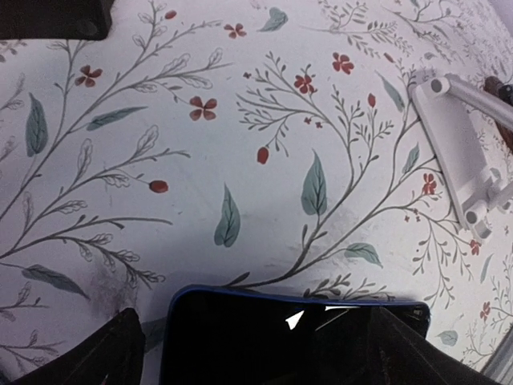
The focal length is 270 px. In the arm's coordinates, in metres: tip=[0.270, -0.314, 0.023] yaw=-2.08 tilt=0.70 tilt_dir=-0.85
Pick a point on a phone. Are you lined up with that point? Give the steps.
Phone: at (227, 336)
Going straight down, the gripper lands at: (244, 316)
Offset right in the image: about -0.008 m
Offset up in the image: about -0.009 m
Image right, in the arm's axes = (cos(yaw), sin(yaw)) = (cos(-2.08), sin(-2.08)) = (-0.487, -0.873)
Image up, in the arm's axes = (-sin(yaw), cos(yaw)) = (0.873, -0.487)
Move = offset right * image right + offset up * image up = -0.008 * (-0.487, -0.873) + (-0.009) * (0.873, -0.487) = (-0.004, 0.011) m
Goal = tip + move = (0.270, -0.314) + (-0.004, 0.011) = (0.266, -0.303) m
Length of the move = sqrt((-0.004)^2 + 0.011^2) = 0.012 m
Lined up (within 0.02 m)? 0.012 < 0.02, so yes
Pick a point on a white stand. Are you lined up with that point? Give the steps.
White stand: at (474, 192)
Going straight down, the gripper lands at: (244, 316)
Offset right in the image: about 0.171 m
Offset up in the image: about 0.060 m
Image right, in the arm's axes = (cos(yaw), sin(yaw)) = (cos(-2.08), sin(-2.08)) = (-0.487, -0.873)
Image up, in the arm's axes = (-sin(yaw), cos(yaw)) = (0.873, -0.487)
Move = offset right * image right + offset up * image up = 0.171 * (-0.487, -0.873) + 0.060 * (0.873, -0.487) = (-0.031, -0.179) m
Goal = tip + move = (0.270, -0.314) + (-0.031, -0.179) = (0.239, -0.493) m
Length of the move = sqrt((-0.031)^2 + (-0.179)^2) = 0.182 m
Lined up (within 0.02 m)? 0.182 >= 0.02, so no
